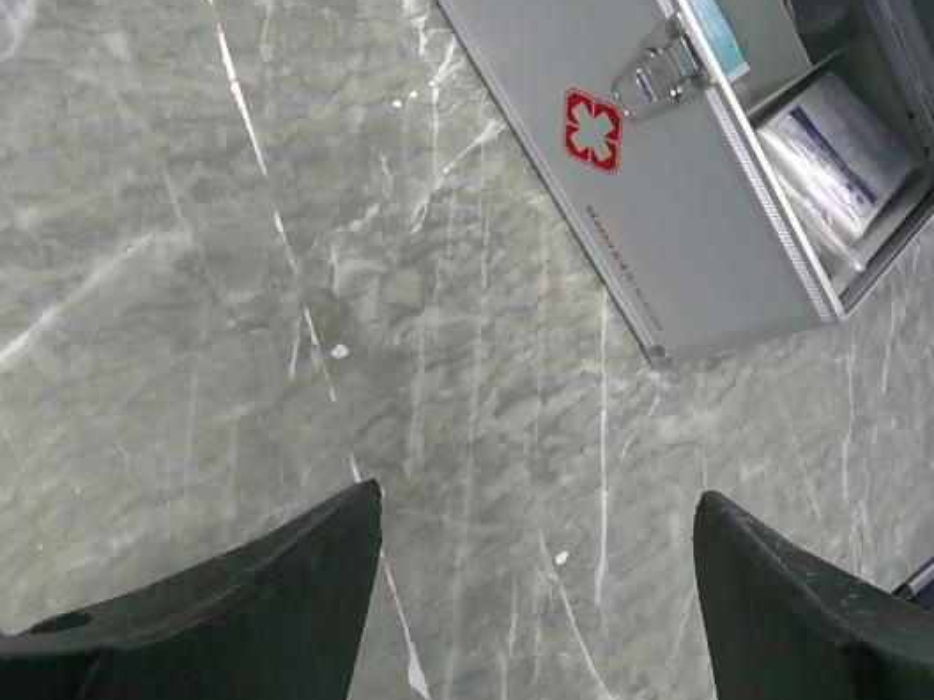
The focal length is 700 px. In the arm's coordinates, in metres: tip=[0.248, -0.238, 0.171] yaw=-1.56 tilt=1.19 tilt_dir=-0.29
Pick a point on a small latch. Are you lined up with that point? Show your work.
Small latch: pixel (669, 71)
Where the gripper would land if lowered vertically: (313, 527)
Offset right in the picture ≈ 0.088 m
Offset up in the picture ≈ 0.177 m
Picture right, in the arm's axes = (cos(yaw), sin(yaw)) = (cos(-1.56), sin(-1.56)) = (0.011, -1.000)
Picture up, in the arm's axes = (-sin(yaw), cos(yaw)) = (1.000, 0.011)
Move = offset right × picture right + offset up × picture up = 0.088 × (0.011, -1.000) + 0.177 × (1.000, 0.011) = (0.178, -0.086) m
Goal = tip + move = (0.248, -0.238) + (0.178, -0.086) = (0.426, -0.324) m
Distance to move = √(0.178² + (-0.086)²) = 0.198 m
Lined up (within 0.02 m)? 0.198 ≥ 0.02, so no
